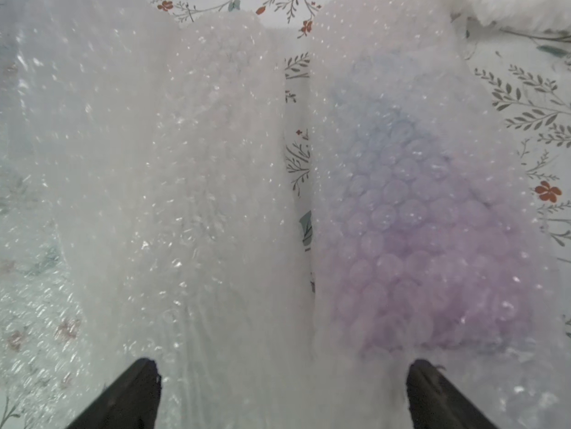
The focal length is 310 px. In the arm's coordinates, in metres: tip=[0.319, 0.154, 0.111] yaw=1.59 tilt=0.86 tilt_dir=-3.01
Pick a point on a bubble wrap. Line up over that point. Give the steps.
Bubble wrap: pixel (434, 269)
Spot straight below the gripper: (293, 370)
Error right in the picture ≈ 0.050 m
Error up in the picture ≈ 0.032 m
Picture right, in the arm's axes = (cos(yaw), sin(yaw)) = (cos(1.59), sin(1.59)) = (-0.019, 1.000)
Picture up, in the arm's axes = (-sin(yaw), cos(yaw)) = (-1.000, -0.019)
Move = error right × picture right + error up × picture up = 0.050 × (-0.019, 1.000) + 0.032 × (-1.000, -0.019) = (-0.033, 0.049) m
New position = tip + move = (0.319, 0.154) + (-0.033, 0.049) = (0.286, 0.203) m
Distance to move = √((-0.033)² + 0.049²) = 0.059 m
Lined up before moving (within 0.02 m)? 0.059 ≥ 0.02, so no
